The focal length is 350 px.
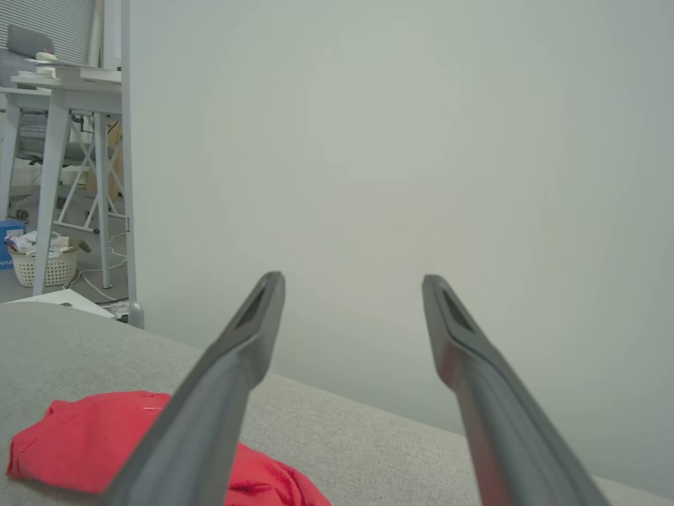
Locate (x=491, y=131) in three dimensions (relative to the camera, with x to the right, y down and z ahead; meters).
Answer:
(0.220, -0.173, 0.486)

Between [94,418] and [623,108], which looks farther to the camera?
[623,108]

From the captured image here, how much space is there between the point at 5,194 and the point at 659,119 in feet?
7.426

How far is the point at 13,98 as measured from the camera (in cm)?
142.4

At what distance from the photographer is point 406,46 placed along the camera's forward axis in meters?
0.506

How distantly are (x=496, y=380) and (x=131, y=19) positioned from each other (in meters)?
0.906

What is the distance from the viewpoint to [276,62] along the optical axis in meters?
0.587

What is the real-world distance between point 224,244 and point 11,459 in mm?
486

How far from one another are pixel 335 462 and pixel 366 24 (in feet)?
1.925

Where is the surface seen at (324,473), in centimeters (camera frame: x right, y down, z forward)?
(-1.2, 21.0, 32.6)

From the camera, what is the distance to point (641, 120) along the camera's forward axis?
1.371ft

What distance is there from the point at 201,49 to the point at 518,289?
69.4 centimetres

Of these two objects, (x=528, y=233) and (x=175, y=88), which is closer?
(x=528, y=233)

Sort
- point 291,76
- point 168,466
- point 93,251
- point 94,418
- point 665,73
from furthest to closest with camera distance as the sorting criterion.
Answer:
point 93,251, point 291,76, point 665,73, point 94,418, point 168,466

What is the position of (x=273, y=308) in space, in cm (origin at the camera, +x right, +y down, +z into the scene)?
(-1.8, 1.6, 9.7)

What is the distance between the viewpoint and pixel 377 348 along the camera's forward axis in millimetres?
623

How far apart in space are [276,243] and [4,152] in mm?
1705

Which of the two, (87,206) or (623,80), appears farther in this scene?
(87,206)

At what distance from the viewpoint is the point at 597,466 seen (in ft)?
1.709

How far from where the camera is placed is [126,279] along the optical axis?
5.180 feet

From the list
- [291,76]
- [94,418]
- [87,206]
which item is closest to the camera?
[94,418]

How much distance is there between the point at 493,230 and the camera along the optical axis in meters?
0.512

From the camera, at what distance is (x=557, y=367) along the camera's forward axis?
516mm
